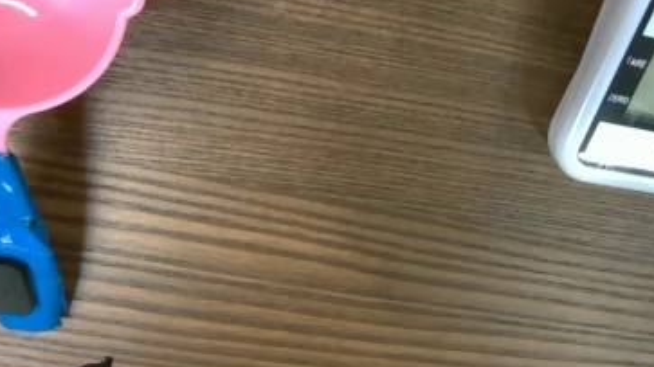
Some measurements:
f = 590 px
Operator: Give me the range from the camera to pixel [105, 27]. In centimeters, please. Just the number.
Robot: 12.8
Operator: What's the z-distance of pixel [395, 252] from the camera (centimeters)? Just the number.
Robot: 19.2
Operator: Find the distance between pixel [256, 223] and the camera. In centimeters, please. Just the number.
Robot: 18.7
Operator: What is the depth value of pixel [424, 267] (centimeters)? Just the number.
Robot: 19.5
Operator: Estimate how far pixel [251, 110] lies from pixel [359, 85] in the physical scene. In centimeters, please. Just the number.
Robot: 3.1
